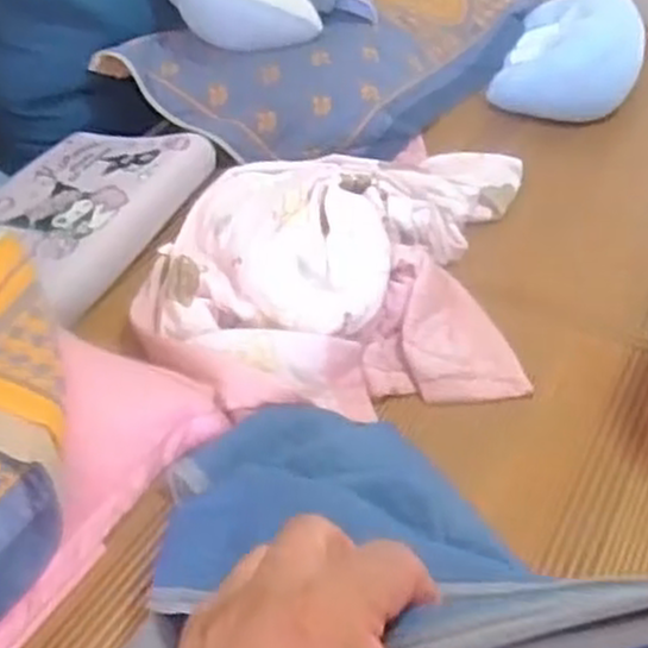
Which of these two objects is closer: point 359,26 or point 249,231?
point 249,231

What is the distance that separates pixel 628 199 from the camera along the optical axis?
50.70 inches

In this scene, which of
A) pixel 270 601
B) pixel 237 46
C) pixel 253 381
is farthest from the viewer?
pixel 237 46

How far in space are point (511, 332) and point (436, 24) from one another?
70.2cm

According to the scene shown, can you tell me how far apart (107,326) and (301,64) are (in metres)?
0.528

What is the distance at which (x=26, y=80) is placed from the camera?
51.43 inches

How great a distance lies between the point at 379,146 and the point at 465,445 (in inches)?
21.73

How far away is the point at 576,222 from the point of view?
1251mm

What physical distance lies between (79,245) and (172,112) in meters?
0.316

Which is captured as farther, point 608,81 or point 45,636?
point 608,81

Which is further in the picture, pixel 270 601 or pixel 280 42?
pixel 280 42

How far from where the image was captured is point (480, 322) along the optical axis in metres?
1.032

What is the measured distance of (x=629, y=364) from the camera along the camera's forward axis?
1.012 metres

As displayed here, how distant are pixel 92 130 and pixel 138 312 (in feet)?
1.455

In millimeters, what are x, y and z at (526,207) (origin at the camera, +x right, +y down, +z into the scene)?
(274, -159, 1280)

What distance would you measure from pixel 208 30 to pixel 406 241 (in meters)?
0.493

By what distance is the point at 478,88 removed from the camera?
4.679 ft

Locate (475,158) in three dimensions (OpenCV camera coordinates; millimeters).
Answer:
(199, -219, 1239)

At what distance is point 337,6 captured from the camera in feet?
4.692

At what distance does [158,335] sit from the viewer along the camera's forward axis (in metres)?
0.995

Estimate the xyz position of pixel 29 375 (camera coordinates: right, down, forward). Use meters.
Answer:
(-0.264, 0.046, 0.834)

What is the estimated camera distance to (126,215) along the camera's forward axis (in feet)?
3.738

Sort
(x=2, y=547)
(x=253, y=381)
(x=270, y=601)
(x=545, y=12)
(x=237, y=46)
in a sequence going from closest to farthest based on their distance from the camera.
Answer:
(x=270, y=601), (x=2, y=547), (x=253, y=381), (x=237, y=46), (x=545, y=12)
